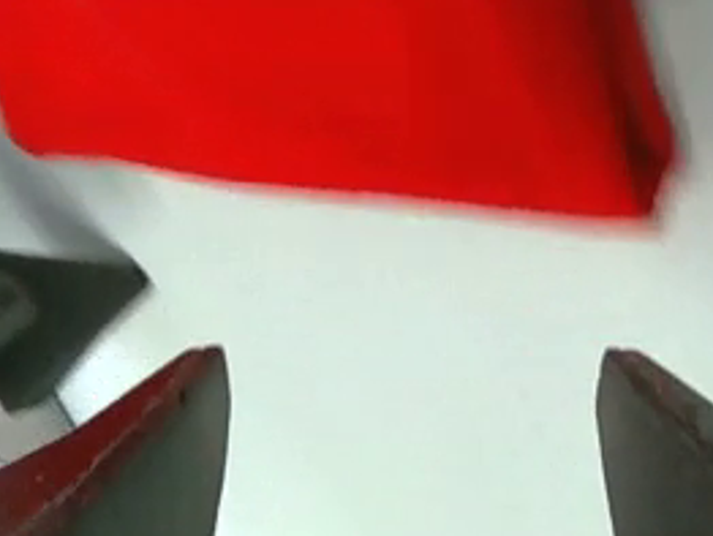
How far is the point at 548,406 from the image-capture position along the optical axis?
22.9 cm

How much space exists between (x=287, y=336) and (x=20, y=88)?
0.122 metres

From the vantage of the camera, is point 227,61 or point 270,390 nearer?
point 227,61

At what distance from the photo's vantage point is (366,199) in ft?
0.772

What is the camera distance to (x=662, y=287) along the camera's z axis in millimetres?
186

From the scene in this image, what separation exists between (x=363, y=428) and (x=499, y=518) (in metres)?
0.048

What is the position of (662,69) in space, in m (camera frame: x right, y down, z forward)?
(0.047, -0.031, 0.163)

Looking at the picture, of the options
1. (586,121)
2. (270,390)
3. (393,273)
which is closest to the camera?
(586,121)

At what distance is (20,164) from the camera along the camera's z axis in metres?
0.380

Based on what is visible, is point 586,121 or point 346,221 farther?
point 346,221

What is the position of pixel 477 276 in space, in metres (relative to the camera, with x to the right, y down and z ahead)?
(0.026, 0.002, 0.222)

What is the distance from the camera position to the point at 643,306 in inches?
7.56

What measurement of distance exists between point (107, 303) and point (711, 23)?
10.34 inches

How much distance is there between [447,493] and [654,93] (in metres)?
0.144

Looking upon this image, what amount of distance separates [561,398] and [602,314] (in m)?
0.030

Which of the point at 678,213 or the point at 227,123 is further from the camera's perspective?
the point at 227,123

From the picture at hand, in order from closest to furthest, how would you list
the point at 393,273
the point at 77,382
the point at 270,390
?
the point at 393,273 < the point at 270,390 < the point at 77,382

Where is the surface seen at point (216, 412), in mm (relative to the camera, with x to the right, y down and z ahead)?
(-18, 19, 140)

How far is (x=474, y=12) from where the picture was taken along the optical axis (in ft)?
0.582

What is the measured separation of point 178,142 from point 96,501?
201 mm

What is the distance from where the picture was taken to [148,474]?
0.108m

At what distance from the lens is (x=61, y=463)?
10.4 cm

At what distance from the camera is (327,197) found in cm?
24.8
